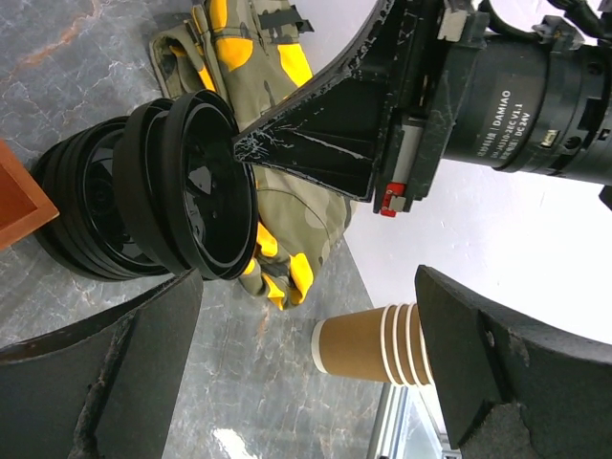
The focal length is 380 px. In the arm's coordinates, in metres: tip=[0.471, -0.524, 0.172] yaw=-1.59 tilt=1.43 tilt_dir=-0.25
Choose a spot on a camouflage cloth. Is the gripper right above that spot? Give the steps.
Camouflage cloth: at (304, 217)
Spot straight below the gripper: (92, 319)
Offset right in the picture: about 0.176 m
Offset up in the picture: about 0.132 m
Picture right, in the arm's axes = (cos(yaw), sin(yaw)) = (cos(-1.59), sin(-1.59)) = (-0.019, -1.000)
Picture up, in the arm's axes = (-sin(yaw), cos(yaw)) = (1.000, -0.019)
Move = offset right * picture right + offset up * picture up = 0.176 * (-0.019, -1.000) + 0.132 * (1.000, -0.019) = (0.129, -0.179) m
New position = tip + move = (0.471, -0.524) + (0.129, -0.179) = (0.600, -0.703) m
Length of the move = sqrt(0.129^2 + (-0.179)^2) = 0.221 m
Lined up (within 0.02 m)? 0.221 >= 0.02, so no
